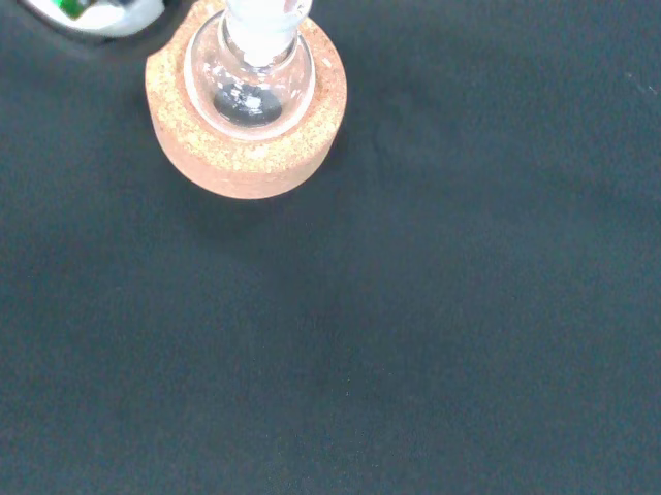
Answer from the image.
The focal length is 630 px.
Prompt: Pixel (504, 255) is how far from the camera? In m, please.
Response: Roughly 0.283m.

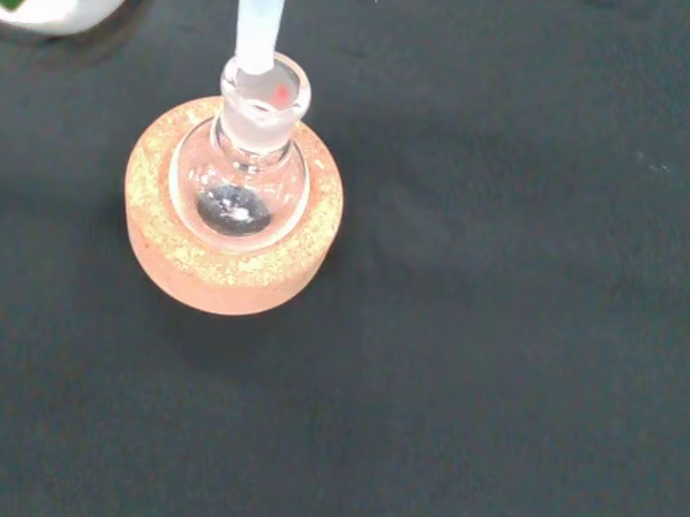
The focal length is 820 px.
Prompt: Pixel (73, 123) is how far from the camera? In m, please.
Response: Roughly 0.327m.

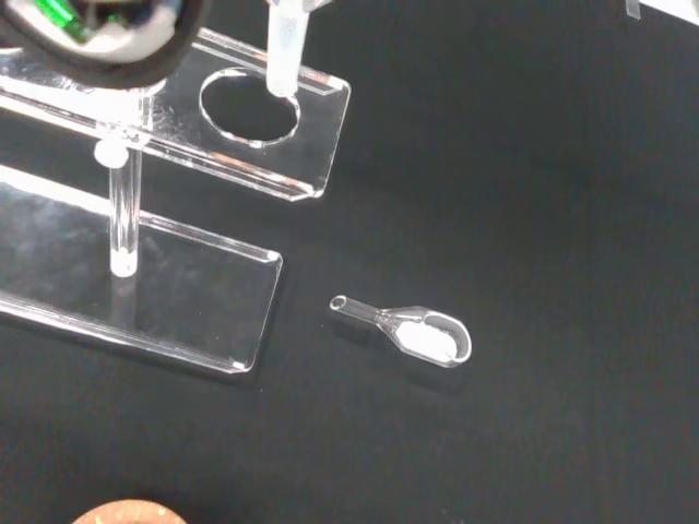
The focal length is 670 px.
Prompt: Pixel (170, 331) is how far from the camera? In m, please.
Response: Roughly 0.437m.

